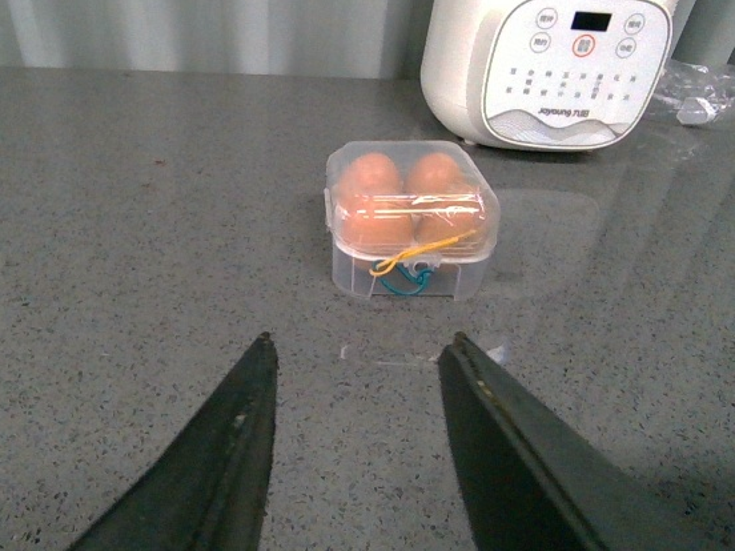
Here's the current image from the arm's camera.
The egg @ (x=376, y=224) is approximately 1.6 inches in width.
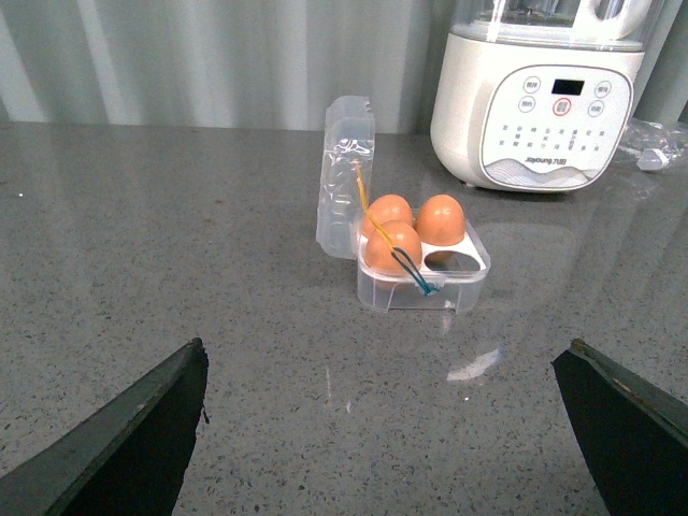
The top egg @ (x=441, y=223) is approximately 1.5 inches in width.
